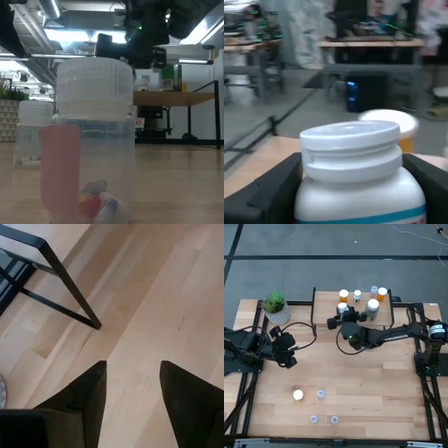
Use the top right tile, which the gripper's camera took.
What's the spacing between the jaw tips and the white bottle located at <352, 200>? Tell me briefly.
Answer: The gap is 1.5 in.
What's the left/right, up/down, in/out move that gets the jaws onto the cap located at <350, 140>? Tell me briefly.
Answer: 0.2 in left, 1.0 in up and 1.2 in back in the hand's frame.
